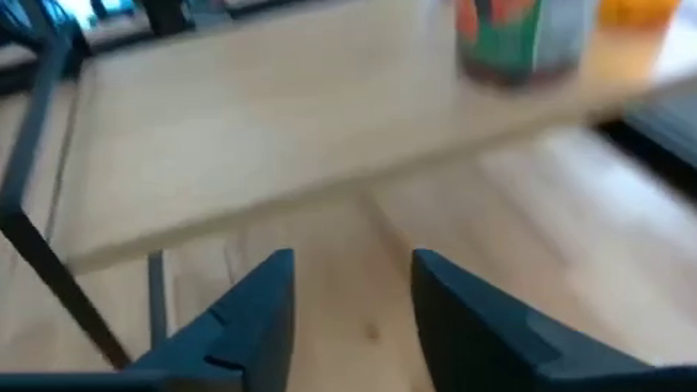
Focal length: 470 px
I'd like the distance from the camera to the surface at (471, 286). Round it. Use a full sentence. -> The distance between the lens and the surface at (471, 286) is 9 centimetres.
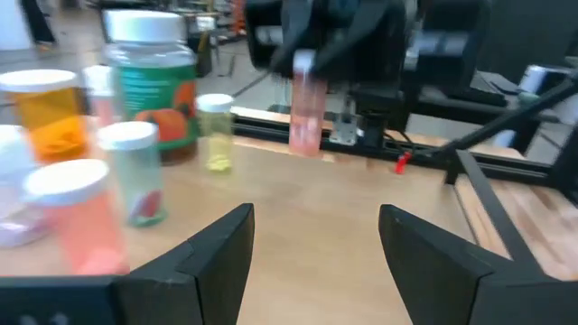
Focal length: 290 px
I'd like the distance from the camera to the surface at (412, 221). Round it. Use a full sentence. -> The distance between the lens and the surface at (412, 221) is 9 centimetres.
